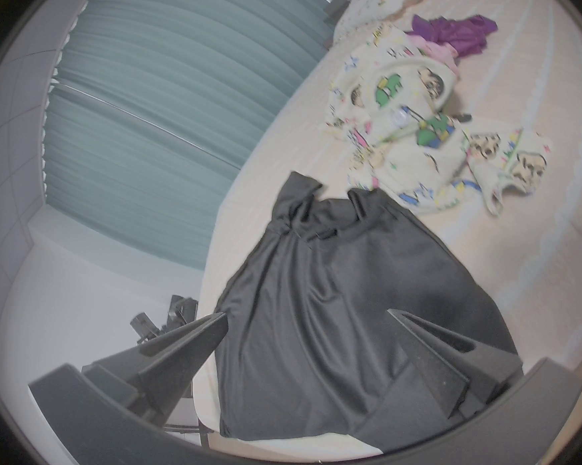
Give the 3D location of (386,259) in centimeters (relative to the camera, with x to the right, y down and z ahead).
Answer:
(9.8, 2.8, 16.1)

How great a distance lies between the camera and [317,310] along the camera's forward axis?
210 millimetres

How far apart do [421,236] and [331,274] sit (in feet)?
0.382

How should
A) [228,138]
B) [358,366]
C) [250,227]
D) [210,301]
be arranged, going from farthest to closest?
[228,138] → [210,301] → [250,227] → [358,366]

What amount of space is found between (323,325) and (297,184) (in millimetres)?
253

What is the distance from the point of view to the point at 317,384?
0.162 meters

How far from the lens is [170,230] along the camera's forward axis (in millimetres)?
1877

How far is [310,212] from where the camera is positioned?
0.962 ft

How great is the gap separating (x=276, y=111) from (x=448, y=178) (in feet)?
5.051

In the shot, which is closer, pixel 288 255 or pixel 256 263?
pixel 288 255

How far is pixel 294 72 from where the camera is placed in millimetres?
1082

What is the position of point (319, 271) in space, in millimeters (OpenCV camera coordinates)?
(39, 54, 232)

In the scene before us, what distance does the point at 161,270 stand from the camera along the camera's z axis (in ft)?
6.611

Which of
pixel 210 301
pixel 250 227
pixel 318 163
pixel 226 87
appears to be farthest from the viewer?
pixel 226 87

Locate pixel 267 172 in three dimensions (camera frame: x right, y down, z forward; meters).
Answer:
(-0.093, -0.233, 0.645)

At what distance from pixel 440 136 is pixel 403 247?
117mm

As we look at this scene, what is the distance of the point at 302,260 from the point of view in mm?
270

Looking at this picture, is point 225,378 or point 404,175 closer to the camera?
point 404,175

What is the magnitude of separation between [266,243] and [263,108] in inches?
53.70

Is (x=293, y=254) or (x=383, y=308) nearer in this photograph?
(x=383, y=308)

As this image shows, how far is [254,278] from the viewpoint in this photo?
1.270 ft

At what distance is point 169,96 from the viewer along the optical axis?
991 millimetres

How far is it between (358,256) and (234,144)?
1.562 metres
